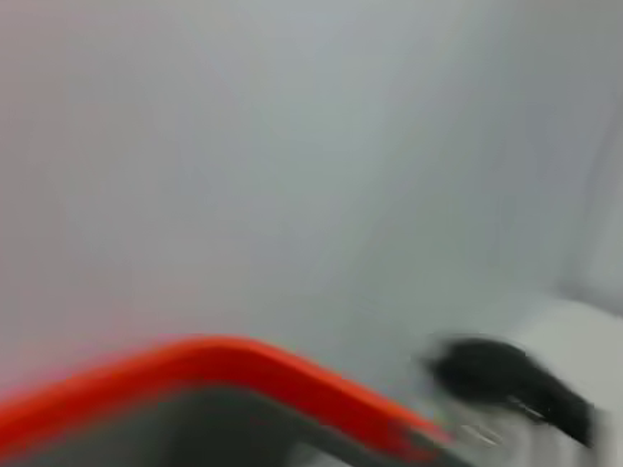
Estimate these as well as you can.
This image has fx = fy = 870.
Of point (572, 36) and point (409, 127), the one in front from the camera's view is point (409, 127).
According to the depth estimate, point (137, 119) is 0.37m from the camera.
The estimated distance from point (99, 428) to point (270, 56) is 0.19m.
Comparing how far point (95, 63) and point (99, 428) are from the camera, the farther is point (99, 428).
